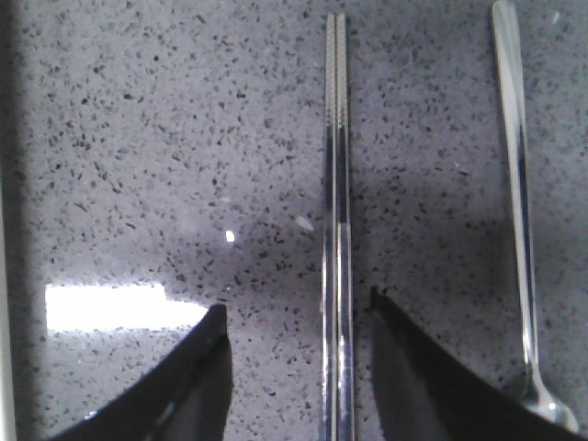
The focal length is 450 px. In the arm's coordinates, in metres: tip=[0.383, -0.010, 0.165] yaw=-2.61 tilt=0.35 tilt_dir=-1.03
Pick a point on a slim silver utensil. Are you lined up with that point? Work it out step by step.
Slim silver utensil: pixel (537, 399)
Going straight down, the gripper lands at: (301, 293)
Offset right in the picture ≈ 0.086 m
Offset up in the picture ≈ -0.040 m
Picture right, in the arm's axes = (cos(yaw), sin(yaw)) = (cos(-2.61), sin(-2.61)) = (-0.862, -0.507)
Picture up, in the arm's axes = (-sin(yaw), cos(yaw)) = (0.507, -0.862)
Move = offset right * picture right + offset up * picture up = 0.086 * (-0.862, -0.507) + (-0.040) * (0.507, -0.862) = (-0.094, -0.009) m
New position = tip + move = (0.383, -0.010) + (-0.094, -0.009) = (0.289, -0.019) m
Length of the move = sqrt((-0.094)^2 + (-0.009)^2) = 0.094 m
Lined up (within 0.02 m)? 0.094 >= 0.02, so no
